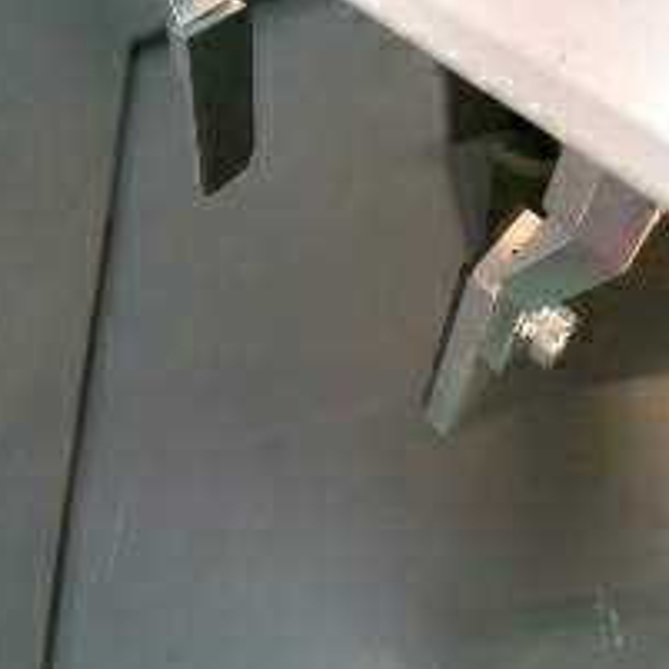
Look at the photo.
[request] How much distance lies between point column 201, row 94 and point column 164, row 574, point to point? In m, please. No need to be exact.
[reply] roughly 0.16m
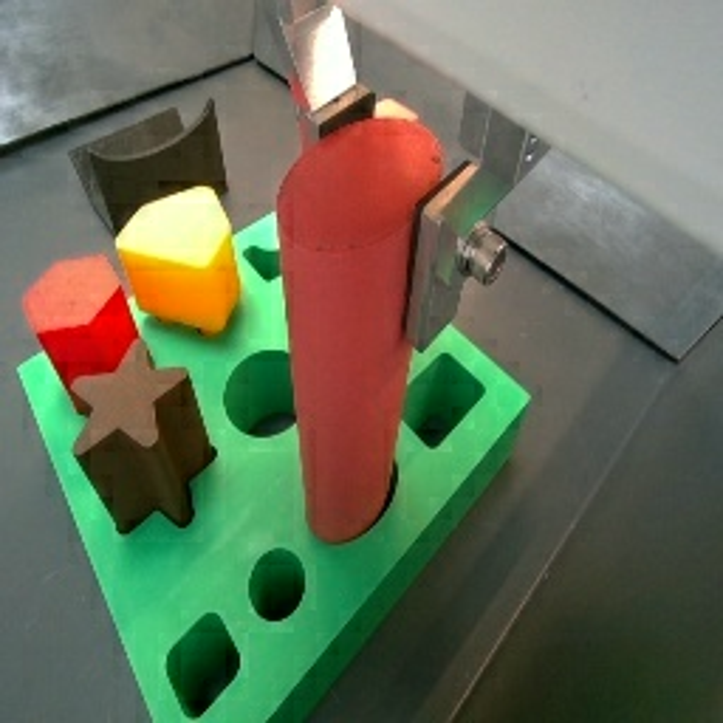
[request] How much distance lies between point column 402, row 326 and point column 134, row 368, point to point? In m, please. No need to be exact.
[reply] roughly 0.14m
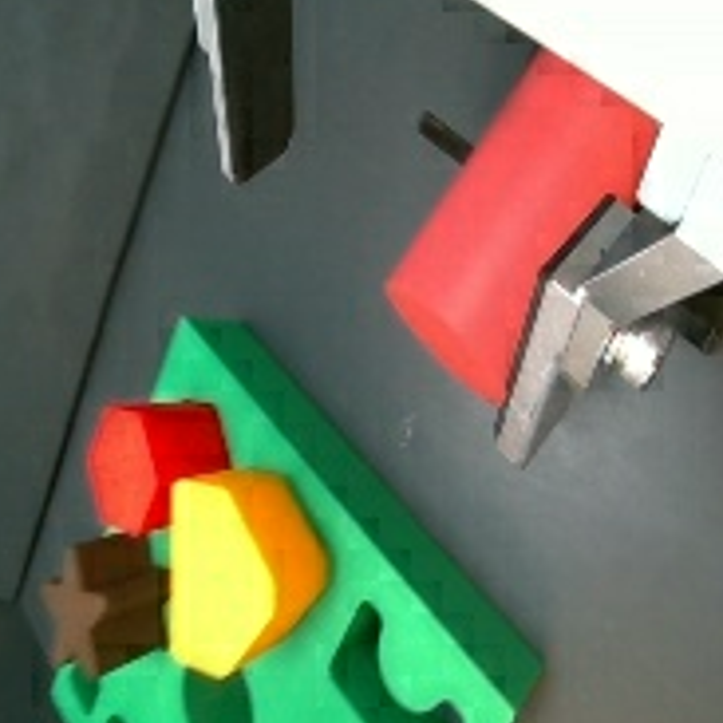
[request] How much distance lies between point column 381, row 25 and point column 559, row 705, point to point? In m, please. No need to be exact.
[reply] roughly 0.28m
